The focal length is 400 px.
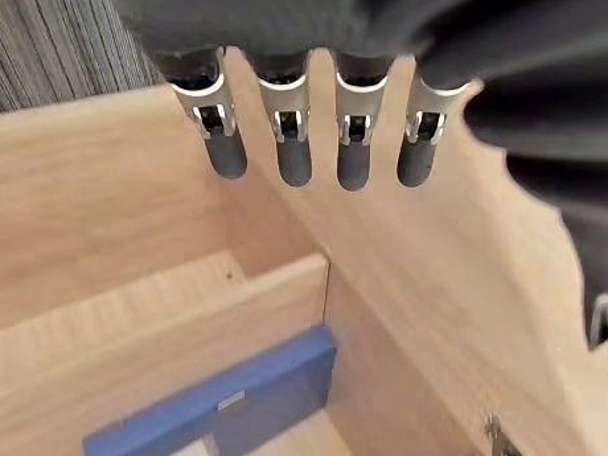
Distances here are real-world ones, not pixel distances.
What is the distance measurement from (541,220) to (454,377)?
161 mm

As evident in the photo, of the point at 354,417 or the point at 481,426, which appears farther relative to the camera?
the point at 354,417

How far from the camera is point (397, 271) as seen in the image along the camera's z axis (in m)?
0.361

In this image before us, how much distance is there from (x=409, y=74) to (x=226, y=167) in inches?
8.60

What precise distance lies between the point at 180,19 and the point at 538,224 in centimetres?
23.4

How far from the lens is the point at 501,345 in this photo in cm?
27.4

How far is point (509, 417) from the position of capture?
0.279 m

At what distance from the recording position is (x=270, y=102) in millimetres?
130

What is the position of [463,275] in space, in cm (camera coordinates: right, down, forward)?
(12.2, 3.6, 29.4)

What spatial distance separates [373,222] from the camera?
0.376 m

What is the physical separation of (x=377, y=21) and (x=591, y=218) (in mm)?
54

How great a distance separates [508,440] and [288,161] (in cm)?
28.0

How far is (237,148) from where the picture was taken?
138mm

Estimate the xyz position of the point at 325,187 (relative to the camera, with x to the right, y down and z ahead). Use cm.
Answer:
(2.4, -4.4, 43.2)

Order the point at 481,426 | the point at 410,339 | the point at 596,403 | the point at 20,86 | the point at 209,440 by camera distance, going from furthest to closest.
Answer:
the point at 20,86
the point at 209,440
the point at 410,339
the point at 481,426
the point at 596,403

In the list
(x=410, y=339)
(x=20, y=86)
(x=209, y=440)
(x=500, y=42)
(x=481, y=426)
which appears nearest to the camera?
(x=500, y=42)

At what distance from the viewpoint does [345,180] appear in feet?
0.518

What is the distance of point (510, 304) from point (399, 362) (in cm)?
15.4

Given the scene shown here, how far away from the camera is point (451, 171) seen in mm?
286

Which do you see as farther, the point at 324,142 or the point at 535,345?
the point at 324,142

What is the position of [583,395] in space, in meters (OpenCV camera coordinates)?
(0.174, 0.104, 0.228)

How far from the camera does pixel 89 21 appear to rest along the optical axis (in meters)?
0.619

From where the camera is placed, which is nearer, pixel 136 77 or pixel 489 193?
pixel 489 193
